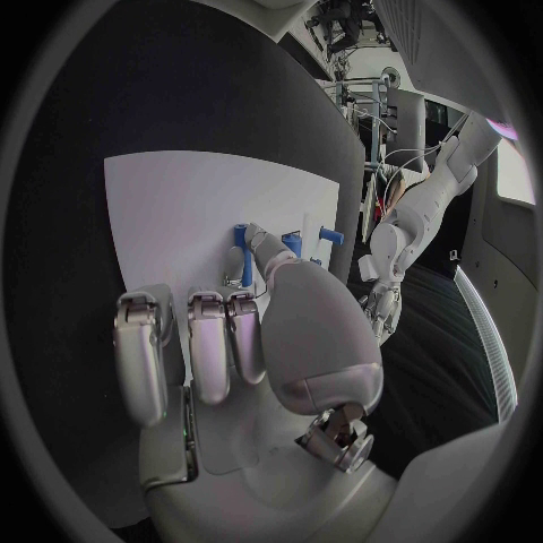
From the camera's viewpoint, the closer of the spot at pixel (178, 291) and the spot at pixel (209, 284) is the spot at pixel (178, 291).
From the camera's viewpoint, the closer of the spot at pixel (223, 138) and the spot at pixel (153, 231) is the spot at pixel (153, 231).
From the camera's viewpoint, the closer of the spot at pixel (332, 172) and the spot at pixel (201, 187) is the spot at pixel (201, 187).
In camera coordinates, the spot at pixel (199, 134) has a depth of 4 inches.
